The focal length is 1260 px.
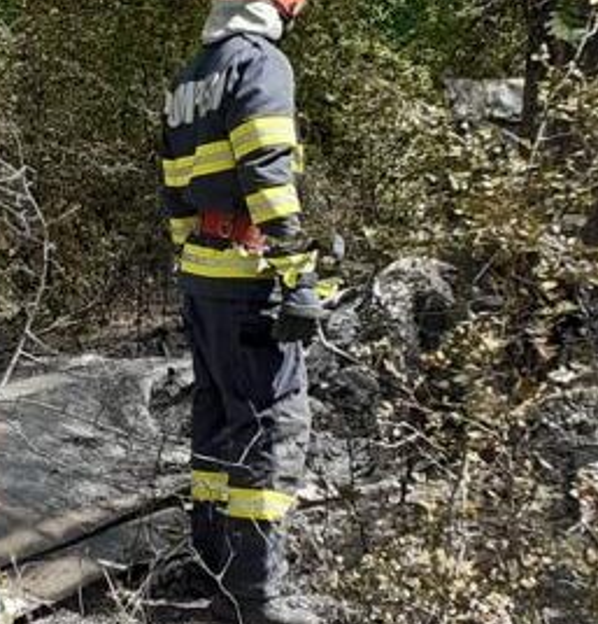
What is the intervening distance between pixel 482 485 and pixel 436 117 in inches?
50.8

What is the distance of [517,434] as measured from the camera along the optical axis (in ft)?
11.4

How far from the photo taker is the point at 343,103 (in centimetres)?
646

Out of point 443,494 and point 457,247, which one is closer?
point 443,494

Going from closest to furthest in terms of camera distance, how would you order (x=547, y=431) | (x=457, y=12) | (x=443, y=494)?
(x=443, y=494)
(x=547, y=431)
(x=457, y=12)

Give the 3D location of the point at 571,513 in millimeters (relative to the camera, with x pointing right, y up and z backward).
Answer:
(790, -589, -3815)

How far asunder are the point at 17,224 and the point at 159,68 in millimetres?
1174

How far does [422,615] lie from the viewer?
9.88 ft

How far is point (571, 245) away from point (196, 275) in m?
1.34

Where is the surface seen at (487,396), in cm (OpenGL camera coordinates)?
(43, -20, -300)

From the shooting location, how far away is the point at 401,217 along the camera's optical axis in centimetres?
502

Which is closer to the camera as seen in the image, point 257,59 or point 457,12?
point 257,59

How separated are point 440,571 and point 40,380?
258 cm

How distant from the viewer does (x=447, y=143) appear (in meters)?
3.75

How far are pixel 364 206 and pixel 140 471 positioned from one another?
1.87 metres

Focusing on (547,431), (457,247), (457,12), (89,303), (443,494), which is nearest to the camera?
(443,494)

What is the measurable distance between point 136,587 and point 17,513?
470 millimetres

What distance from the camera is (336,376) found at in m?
5.29

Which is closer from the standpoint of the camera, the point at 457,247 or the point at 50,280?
the point at 457,247

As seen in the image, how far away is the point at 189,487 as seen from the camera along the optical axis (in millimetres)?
4578

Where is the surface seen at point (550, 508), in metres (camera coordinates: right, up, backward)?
(0.63, -0.50, -3.30)

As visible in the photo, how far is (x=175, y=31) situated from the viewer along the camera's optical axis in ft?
21.4

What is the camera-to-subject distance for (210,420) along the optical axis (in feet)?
14.2
